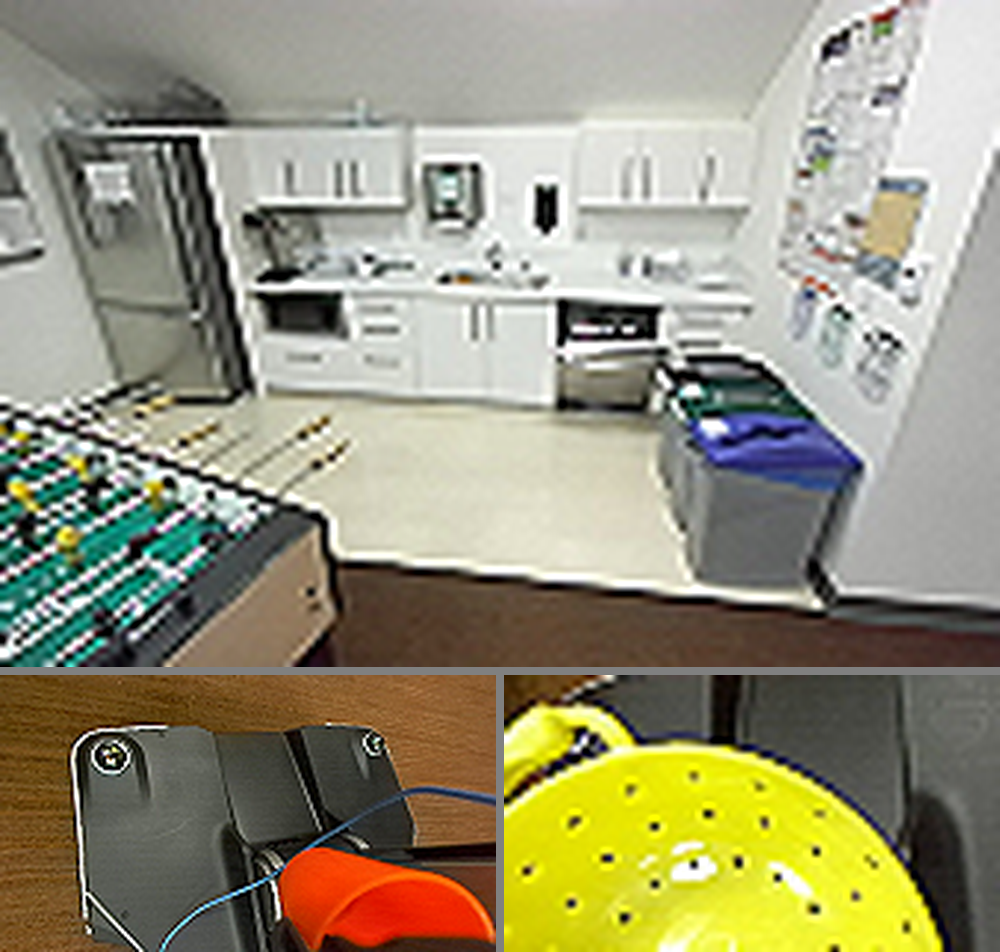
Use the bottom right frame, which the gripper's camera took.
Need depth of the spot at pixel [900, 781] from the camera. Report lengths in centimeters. Around 46.3 centimeters
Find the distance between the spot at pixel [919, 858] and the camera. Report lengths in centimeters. Around 41.1 centimeters
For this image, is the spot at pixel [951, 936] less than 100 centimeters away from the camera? Yes
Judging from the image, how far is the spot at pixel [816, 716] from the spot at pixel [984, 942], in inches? Around 10.1 inches
